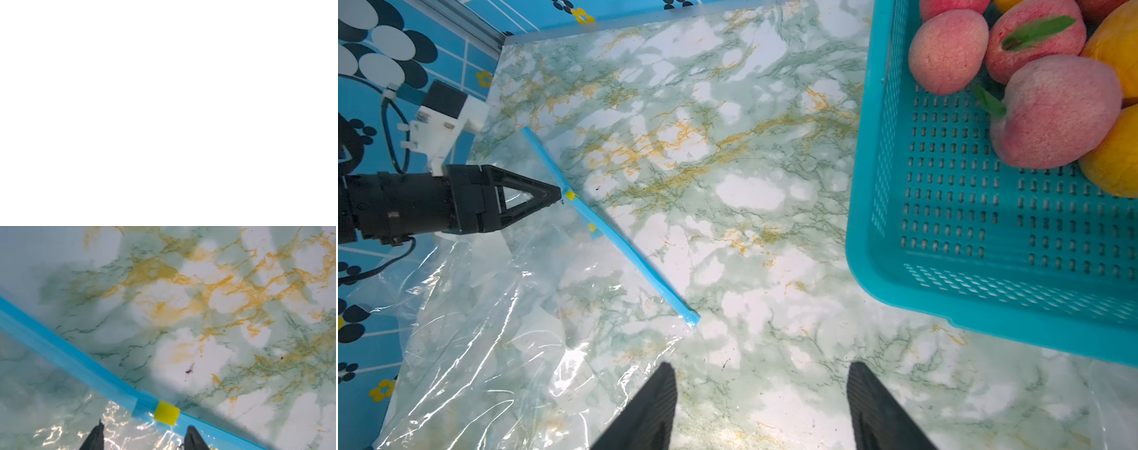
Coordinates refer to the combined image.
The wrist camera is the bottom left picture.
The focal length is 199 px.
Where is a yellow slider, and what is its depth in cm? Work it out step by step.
Location: (167, 412)
Edge pixels: (156, 409), (177, 418)
Span in the image = √((177 - 156)² + (418 - 409)²) = 23 px
True span ≈ 1.5 cm
Depth = focal length · true span / span in the image = 199 · 1.5 / 23 = 13.0 cm
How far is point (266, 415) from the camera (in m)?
0.160
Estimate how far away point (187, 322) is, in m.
0.134
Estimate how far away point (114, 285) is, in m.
0.120
